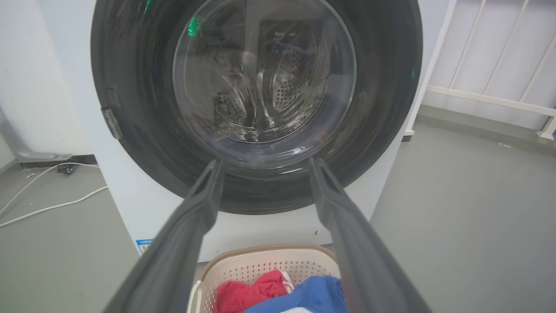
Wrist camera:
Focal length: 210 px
<question>Work out how far the white railing at (491, 98) is from the camera's viewpoint. Answer in inches.</question>
<answer>55.2</answer>
<question>Work out how far point (260, 84) is from the camera's viewpoint. Answer in inches.</question>
<answer>15.5</answer>
<question>Work out how far the small catch at (111, 122) is from the camera's viewpoint. Answer in inches.</question>
<answer>11.9</answer>
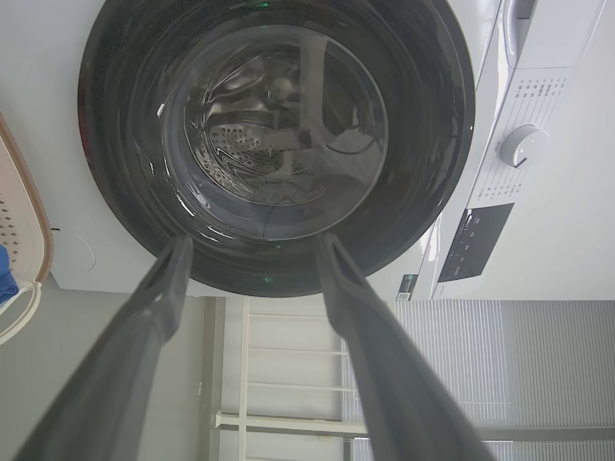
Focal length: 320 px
<question>Work out how far point (368, 199) is from the camera's viewpoint. Answer in inches.</question>
<answer>18.7</answer>
<question>Work out how far point (136, 98) is from the camera's viewpoint. Answer in inches.</question>
<answer>14.3</answer>
<question>Work out how far point (2, 443) is from the camera's viewpoint. Answer in inches.</question>
<answer>18.9</answer>
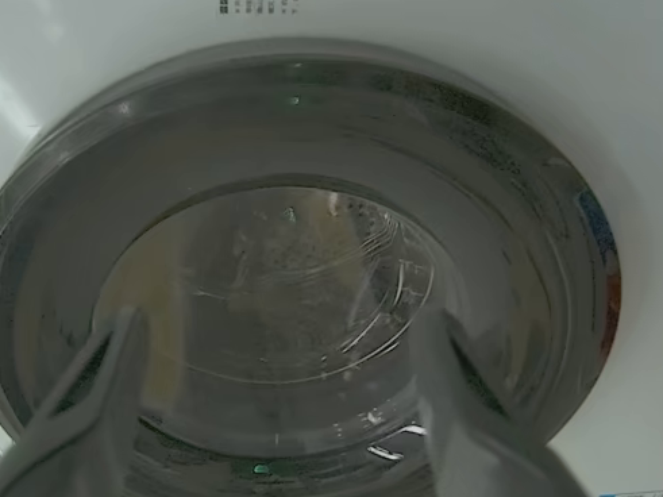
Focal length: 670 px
<question>Work out how far the door at (286, 284) is from the camera's viewpoint. Answer in inches.</question>
<answer>22.0</answer>
<question>Work out how far point (230, 462) is from the camera's viewpoint. Answer in inches.</question>
<answer>24.7</answer>
<question>Work out how far point (658, 278) is from the camera's viewpoint. Answer in inches.</question>
<answer>21.5</answer>
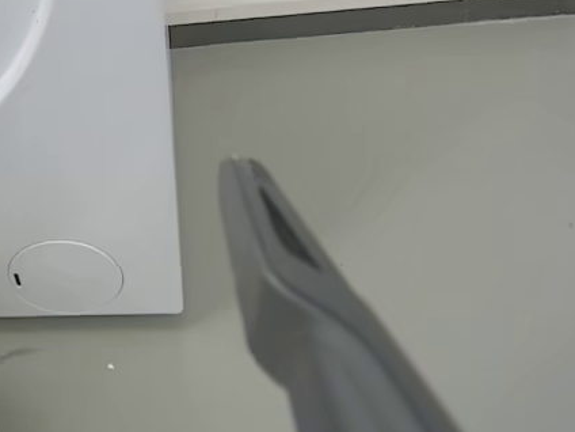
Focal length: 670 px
<question>Work out how far point (433, 163) is from the camera's viewpoint. Answer in inches.</question>
<answer>37.1</answer>
<question>Work out how far point (374, 249) is from the camera's viewpoint. Answer in inches.</question>
<answer>32.6</answer>
<question>Work out how far point (549, 241) is from the camera's viewpoint. Answer in inches.</question>
<answer>33.5</answer>
